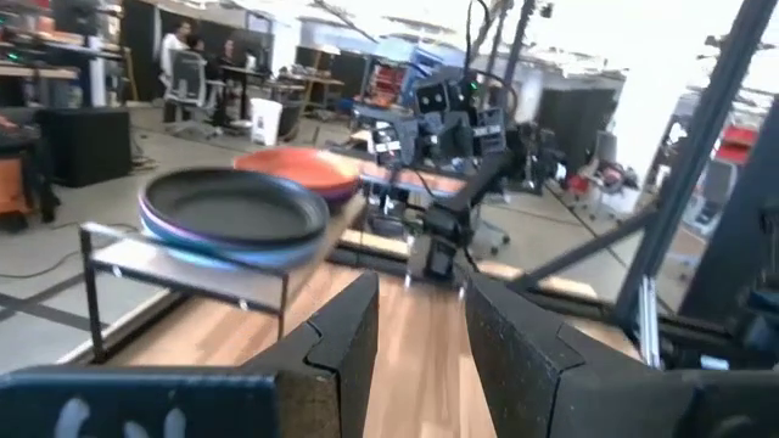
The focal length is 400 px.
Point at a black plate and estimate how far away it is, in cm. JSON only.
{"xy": [239, 207], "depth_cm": 47.1}
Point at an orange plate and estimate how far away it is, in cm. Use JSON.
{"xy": [298, 164], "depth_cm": 68.7}
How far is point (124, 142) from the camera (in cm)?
351.7
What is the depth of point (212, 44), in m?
4.666
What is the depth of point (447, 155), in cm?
51.0
